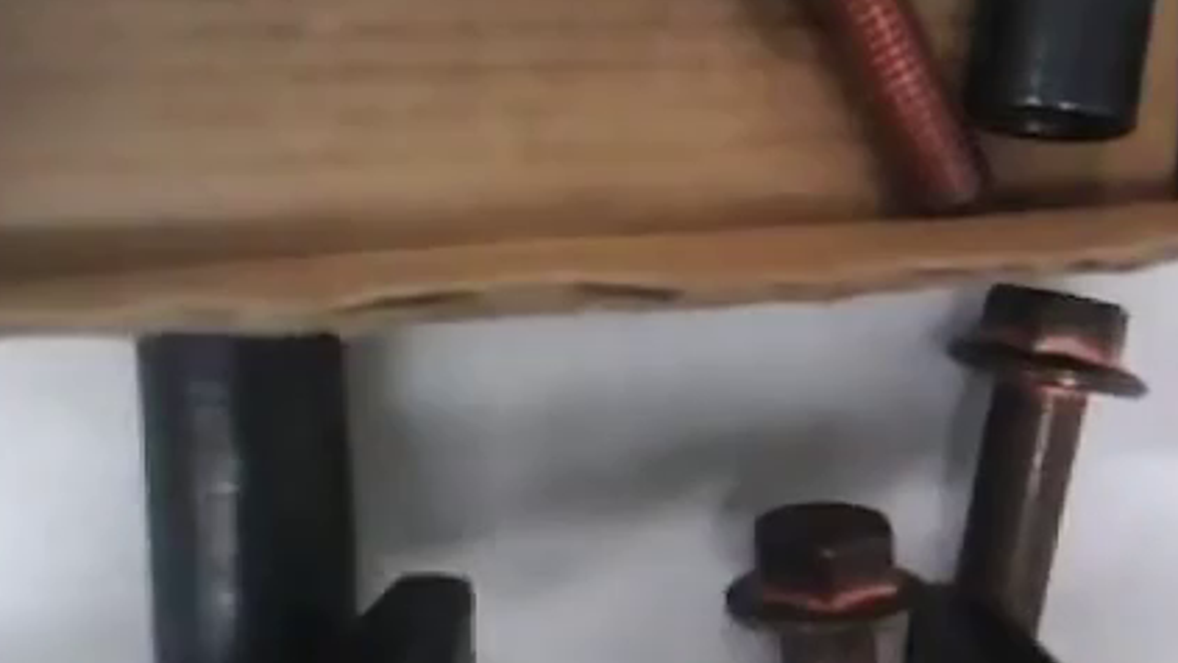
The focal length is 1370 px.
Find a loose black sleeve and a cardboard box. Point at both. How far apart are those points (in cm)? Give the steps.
Loose black sleeve: pixel (243, 511), depth ≈ 12.0 cm
Cardboard box: pixel (622, 260), depth ≈ 11.5 cm
Gap across the image ≈ 4.0 cm
Depth gap = 12.0 - 11.5 = 0.5 cm
Total distance = √(gap across the image² + depth gap²) = √(4.0² + 0.5²) = 4.0 cm
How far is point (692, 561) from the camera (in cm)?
14.6
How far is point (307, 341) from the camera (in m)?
0.122
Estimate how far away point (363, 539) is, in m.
0.137
